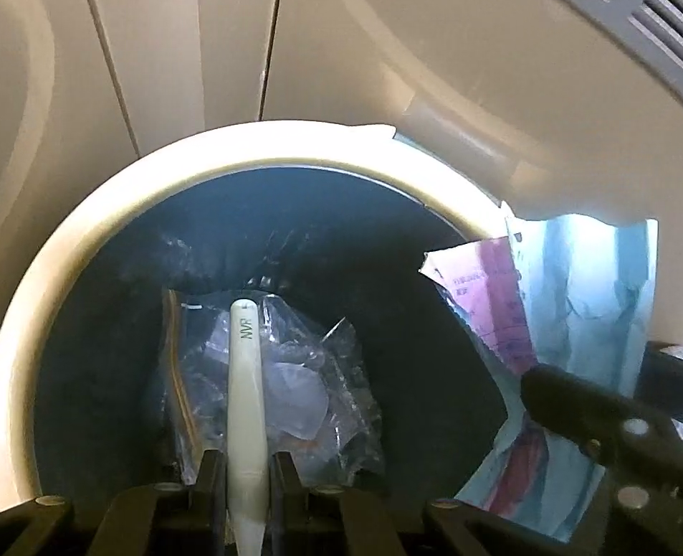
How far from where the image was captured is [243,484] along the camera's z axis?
122 millimetres

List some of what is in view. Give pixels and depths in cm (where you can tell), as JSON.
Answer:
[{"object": "bin", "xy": [13, 359], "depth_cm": 21.0}, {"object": "single white plastic utensil handle", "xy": [244, 387]}]

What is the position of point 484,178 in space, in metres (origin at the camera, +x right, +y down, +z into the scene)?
(0.084, -0.058, 0.300)

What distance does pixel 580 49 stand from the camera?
18.9cm

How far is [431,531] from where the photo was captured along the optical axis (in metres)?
0.09

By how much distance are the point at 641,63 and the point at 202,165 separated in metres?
0.21

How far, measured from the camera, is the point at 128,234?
25.8cm

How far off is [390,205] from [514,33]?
128 mm

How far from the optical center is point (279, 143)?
26.8cm

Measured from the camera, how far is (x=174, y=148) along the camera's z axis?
252 mm

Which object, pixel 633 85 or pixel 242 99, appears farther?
pixel 242 99

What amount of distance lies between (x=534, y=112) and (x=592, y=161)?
1.49 inches

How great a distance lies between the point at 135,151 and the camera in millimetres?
304

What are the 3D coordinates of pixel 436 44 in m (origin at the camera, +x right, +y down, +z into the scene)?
(0.047, -0.108, 0.230)

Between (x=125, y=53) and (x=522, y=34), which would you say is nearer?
(x=522, y=34)

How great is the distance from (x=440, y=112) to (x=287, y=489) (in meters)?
0.22

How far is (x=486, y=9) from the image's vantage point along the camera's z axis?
19.7 cm

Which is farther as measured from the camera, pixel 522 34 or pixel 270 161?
pixel 270 161
